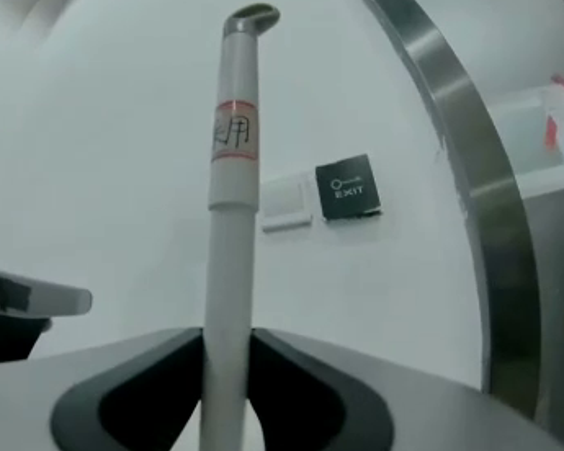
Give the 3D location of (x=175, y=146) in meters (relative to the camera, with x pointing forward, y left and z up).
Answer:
(0.512, 0.240, 0.183)

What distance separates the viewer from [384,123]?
0.378 meters

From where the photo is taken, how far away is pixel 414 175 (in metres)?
0.355

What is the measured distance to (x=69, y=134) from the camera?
0.714m

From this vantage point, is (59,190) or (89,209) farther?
(59,190)

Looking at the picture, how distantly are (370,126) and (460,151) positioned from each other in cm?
14.2

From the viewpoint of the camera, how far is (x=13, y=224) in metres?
0.821

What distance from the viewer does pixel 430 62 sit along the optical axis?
327 mm

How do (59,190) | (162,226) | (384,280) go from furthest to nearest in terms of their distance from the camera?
(59,190) > (162,226) > (384,280)

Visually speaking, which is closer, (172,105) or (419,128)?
(419,128)

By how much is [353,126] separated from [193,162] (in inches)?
12.72

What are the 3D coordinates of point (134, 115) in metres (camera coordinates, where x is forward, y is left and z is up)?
(0.586, 0.414, 0.319)

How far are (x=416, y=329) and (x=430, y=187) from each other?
0.200 m

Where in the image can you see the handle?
[237,170]

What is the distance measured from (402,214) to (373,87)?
224 millimetres

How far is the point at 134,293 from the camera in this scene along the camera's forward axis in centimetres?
48.8

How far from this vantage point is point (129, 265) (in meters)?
0.505

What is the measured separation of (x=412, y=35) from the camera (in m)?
0.339
